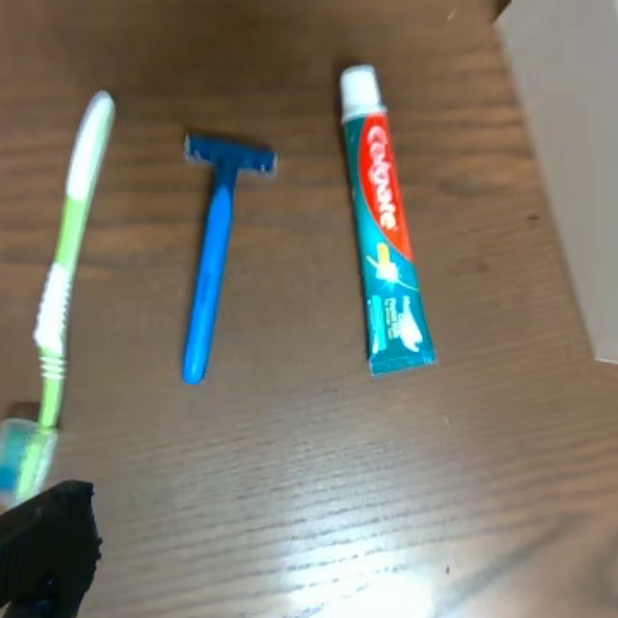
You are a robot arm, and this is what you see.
<question>If the gripper were to line up with the green-and-white toothbrush, would it shift left or right?</question>
<answer>left</answer>
<question>What's the left-right separation from the fingertips to the blue razor, in centimetres?</question>
<answer>left by 5.4 cm</answer>
<question>how far up or down should you move the gripper, in its own frame, to line up on the blue razor, in centimetres?</question>
<answer>up by 2.2 cm</answer>
